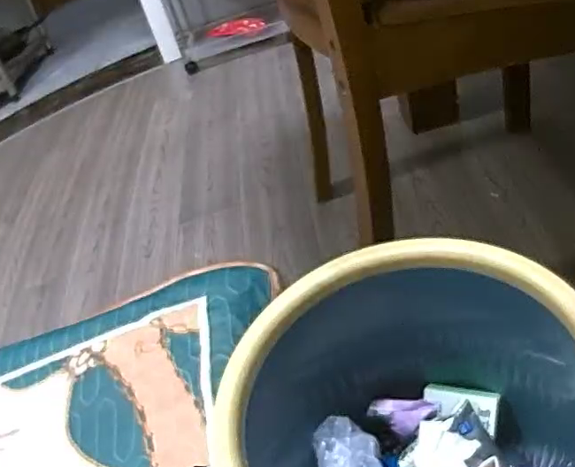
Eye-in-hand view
Tell me the distance from the viewpoint to the surface at (346, 463). Use centimeters.
In this image, the depth of the surface at (346, 463) is roughly 39.3 centimetres.

The surface at (344, 179) is how far from the camera? Use centimeters.
The camera sees the surface at (344, 179) at a depth of 93.5 centimetres.

How much distance separates the camera from the surface at (440, 321)? Use centimeters.
From where the picture was taken, the surface at (440, 321) is about 42.7 centimetres away.

Looking at this photo, what's the depth of the surface at (194, 153)? Use centimeters.
The surface at (194, 153) has a depth from the camera of 116.3 centimetres.

How far away does the surface at (462, 133) sit from the point where this was shot? Use centimeters.
The photo places the surface at (462, 133) at a depth of 94.7 centimetres.

